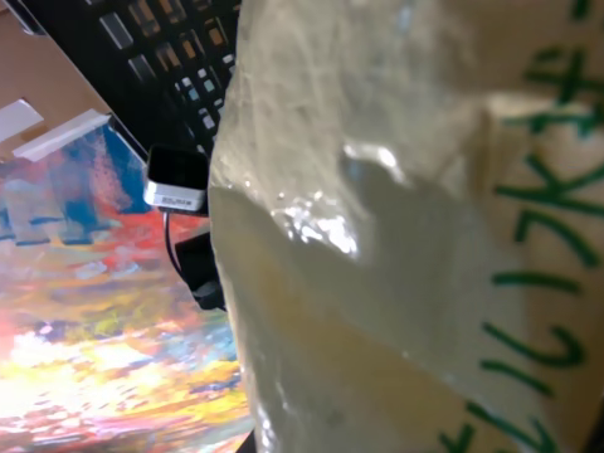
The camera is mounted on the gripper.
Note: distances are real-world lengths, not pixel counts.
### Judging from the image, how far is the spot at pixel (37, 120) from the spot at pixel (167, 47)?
That's roughly 0.545m.

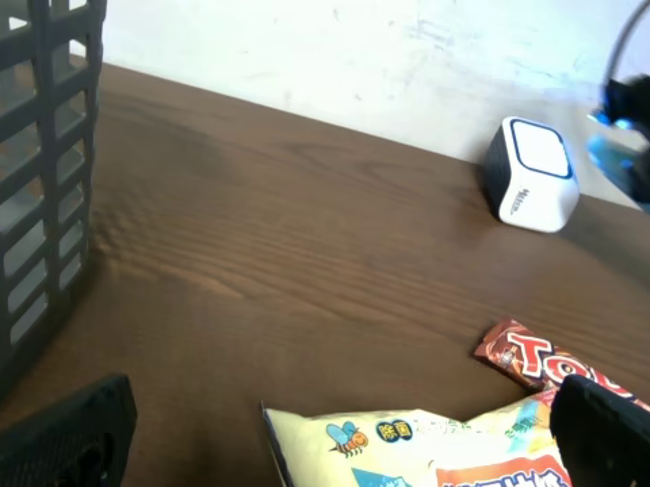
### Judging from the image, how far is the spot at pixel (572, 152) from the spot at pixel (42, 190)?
That's roughly 0.610m.

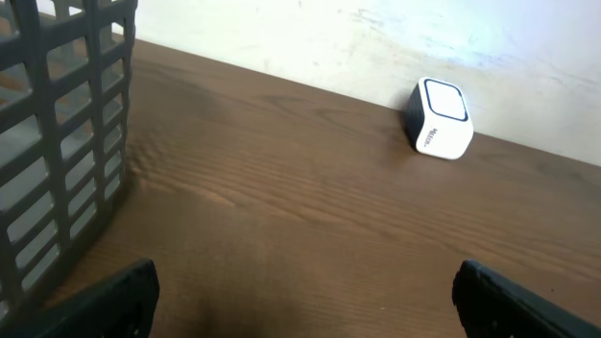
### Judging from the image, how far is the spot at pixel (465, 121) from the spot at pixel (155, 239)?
That's roughly 0.456m.

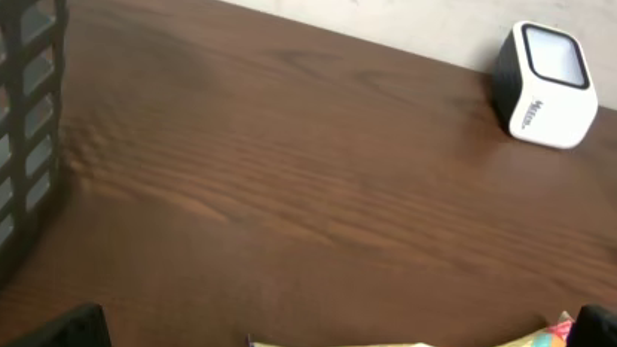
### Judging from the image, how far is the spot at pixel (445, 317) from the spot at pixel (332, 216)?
That's roughly 0.100m.

